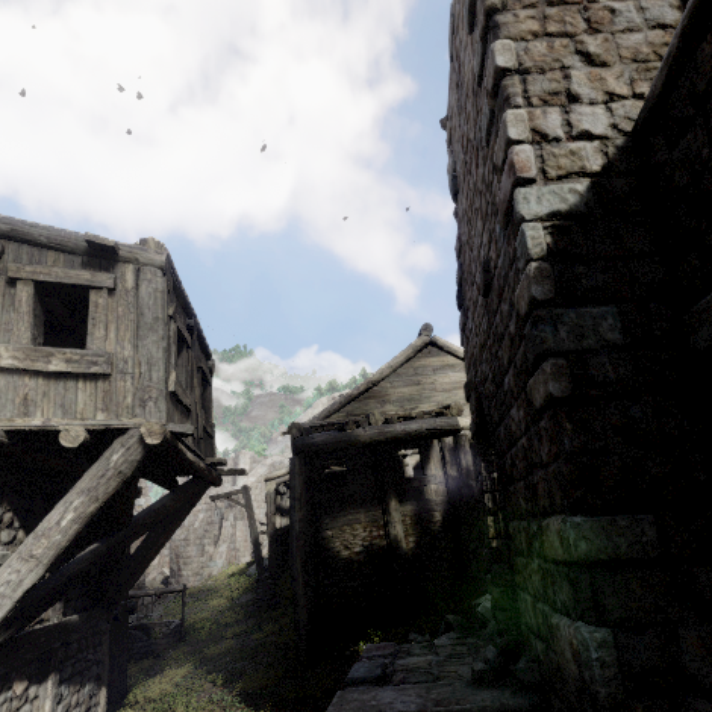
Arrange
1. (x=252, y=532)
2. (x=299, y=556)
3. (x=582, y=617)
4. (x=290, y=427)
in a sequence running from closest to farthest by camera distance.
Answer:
(x=582, y=617) < (x=299, y=556) < (x=290, y=427) < (x=252, y=532)

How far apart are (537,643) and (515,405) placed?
2.60 m

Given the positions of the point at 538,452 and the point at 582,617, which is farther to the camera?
the point at 538,452

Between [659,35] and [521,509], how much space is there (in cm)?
500

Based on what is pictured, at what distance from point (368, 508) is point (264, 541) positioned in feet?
82.1

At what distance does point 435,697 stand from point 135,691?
10026 mm

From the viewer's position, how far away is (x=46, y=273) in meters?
7.45

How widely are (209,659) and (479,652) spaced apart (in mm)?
9505

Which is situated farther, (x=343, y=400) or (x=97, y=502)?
(x=343, y=400)

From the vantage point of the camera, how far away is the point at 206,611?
20.5 metres

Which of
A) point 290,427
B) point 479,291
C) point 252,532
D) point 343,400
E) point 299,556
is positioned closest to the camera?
point 479,291

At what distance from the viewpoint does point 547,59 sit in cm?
489

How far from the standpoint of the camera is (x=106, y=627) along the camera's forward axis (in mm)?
9881

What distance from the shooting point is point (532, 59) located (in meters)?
4.91

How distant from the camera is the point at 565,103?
4.67m

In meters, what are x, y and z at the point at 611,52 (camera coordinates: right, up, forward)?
(2.51, 2.93, 4.82)

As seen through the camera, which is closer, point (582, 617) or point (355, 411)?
point (582, 617)

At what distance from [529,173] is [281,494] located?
78.9 ft

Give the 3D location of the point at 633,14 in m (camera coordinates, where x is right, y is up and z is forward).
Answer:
(2.80, 3.37, 4.95)

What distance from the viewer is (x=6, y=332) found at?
7.18 m

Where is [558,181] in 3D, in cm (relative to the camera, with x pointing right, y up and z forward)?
(184, 155, 438)

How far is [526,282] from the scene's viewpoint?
4144 millimetres

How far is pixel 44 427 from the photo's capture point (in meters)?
6.72
